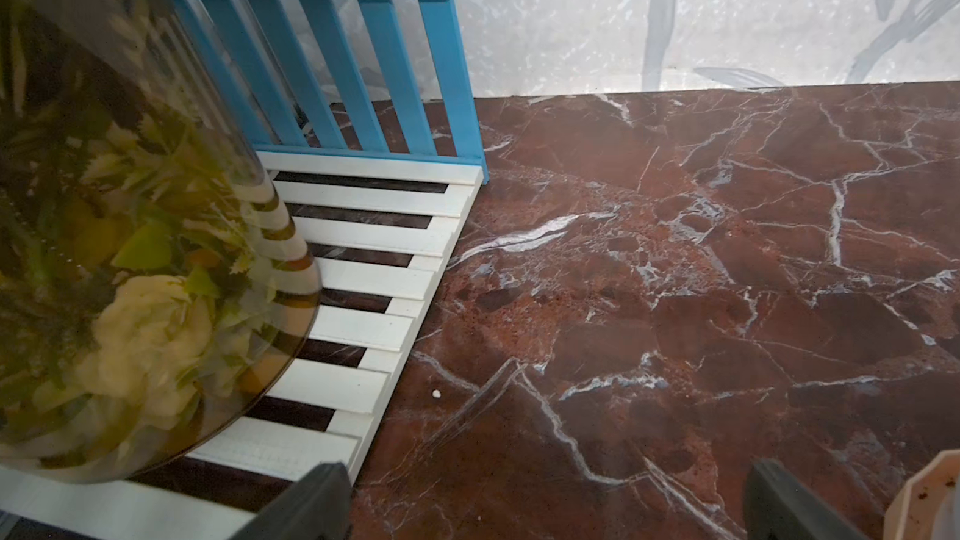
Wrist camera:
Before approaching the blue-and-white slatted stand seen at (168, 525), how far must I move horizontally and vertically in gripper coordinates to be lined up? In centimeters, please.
left by 15.0 centimeters and down by 7.8 centimeters
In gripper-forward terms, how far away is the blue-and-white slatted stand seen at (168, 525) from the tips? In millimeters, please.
38 millimeters
